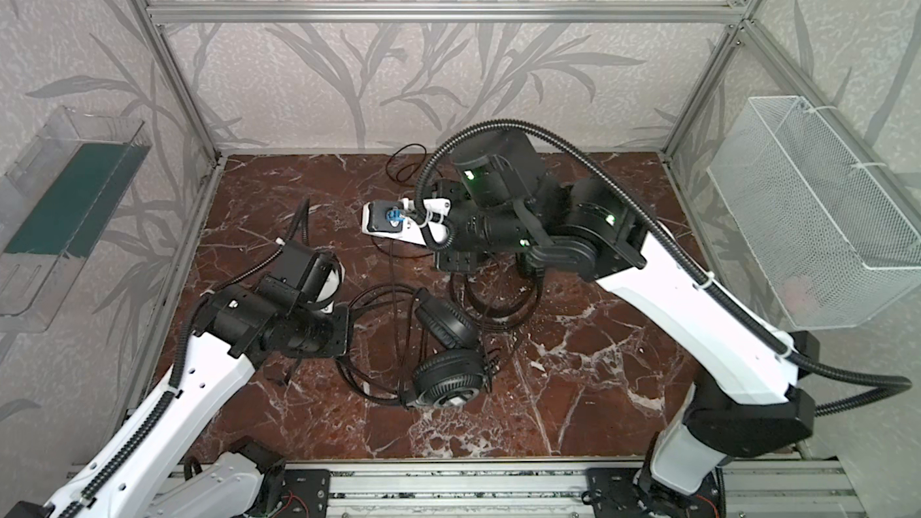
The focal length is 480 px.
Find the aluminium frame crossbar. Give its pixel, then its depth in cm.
(157, 10), 95.5 cm
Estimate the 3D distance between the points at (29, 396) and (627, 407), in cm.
95.2
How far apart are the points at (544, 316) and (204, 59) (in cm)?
90.9
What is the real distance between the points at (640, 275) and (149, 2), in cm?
100.2
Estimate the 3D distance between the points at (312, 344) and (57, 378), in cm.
46.1
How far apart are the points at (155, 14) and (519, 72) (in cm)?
77.3
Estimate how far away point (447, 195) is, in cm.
52.3
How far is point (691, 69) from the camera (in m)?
1.103
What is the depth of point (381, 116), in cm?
119.7
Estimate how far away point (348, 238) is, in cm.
107.5
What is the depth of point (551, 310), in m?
0.960
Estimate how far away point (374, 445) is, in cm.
80.2
